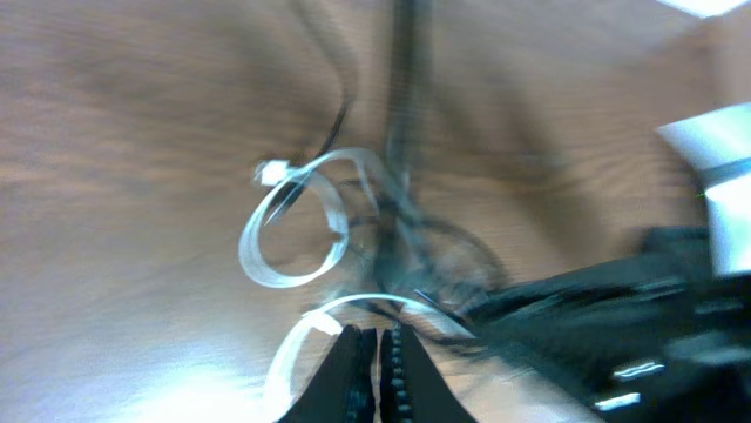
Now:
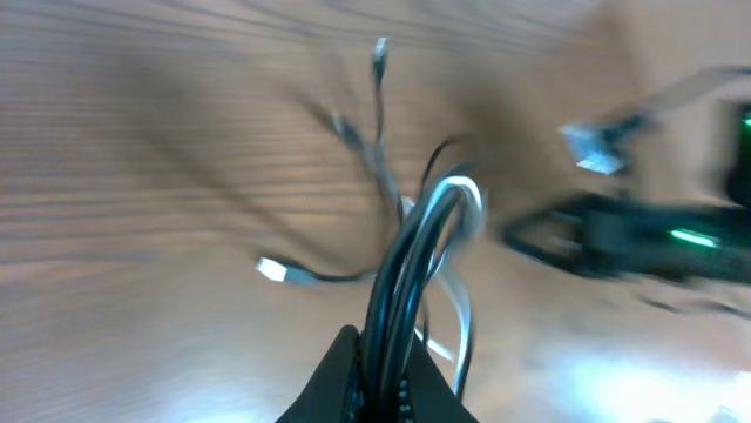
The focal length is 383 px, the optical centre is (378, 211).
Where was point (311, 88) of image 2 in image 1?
[345, 54]
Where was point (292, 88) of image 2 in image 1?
[325, 50]
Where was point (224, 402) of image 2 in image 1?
[183, 355]
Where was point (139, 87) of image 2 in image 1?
[165, 17]
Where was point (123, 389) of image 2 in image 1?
[83, 317]
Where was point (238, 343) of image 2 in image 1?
[211, 298]
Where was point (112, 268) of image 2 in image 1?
[98, 193]
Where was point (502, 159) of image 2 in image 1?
[538, 169]
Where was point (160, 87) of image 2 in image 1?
[187, 22]
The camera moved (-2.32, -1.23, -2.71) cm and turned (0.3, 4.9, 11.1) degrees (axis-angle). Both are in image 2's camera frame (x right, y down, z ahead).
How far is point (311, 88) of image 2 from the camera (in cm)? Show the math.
In image 1: (345, 54)
Lens distortion: small
With the camera's turn undone = (345, 54) rotated by (-0.3, -4.9, -11.1) degrees = (282, 67)
Parallax in x = 282 - 311 = -29 px
Pixels from centre = 282 - 378 = -96 px
Depth = (focal length · move right - pixels from centre · move ahead) / parallax = (383 · (-2.32) - (-96) · (-2.71)) / (-29) = (-888.56 - 260.16) / (-29) = -1148.72 / (-29) = 39.6 cm
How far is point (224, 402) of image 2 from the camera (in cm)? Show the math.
In image 1: (183, 355)
Lens distortion: small
With the camera's turn undone = (183, 355) rotated by (-0.3, -4.9, -11.1) degrees = (173, 404)
Parallax in x = 173 - 224 = -51 px
Pixels from centre = 173 - 378 = -205 px
Depth = (focal length · move right - pixels from centre · move ahead) / parallax = (383 · (-2.32) - (-205) · (-2.71)) / (-51) = (-888.56 - 555.55) / (-51) = -1444.11 / (-51) = 28.3 cm
